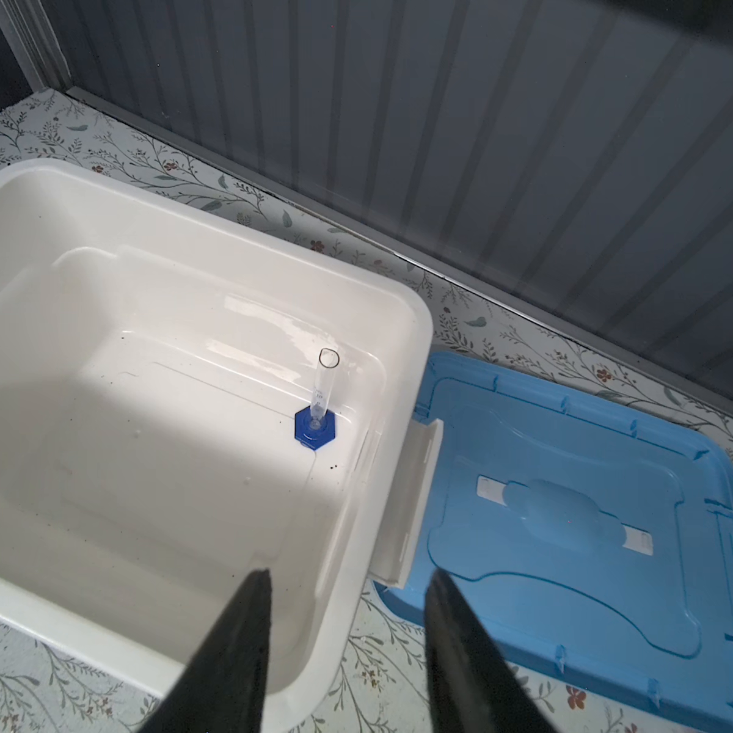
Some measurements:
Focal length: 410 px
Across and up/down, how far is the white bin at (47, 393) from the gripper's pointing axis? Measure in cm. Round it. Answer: You'd move 27 centimetres left and 11 centimetres down.
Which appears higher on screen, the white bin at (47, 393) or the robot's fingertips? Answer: The white bin at (47, 393) is higher in the picture.
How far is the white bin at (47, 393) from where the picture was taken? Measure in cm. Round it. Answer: It's 37 centimetres away.
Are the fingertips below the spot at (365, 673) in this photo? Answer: No.
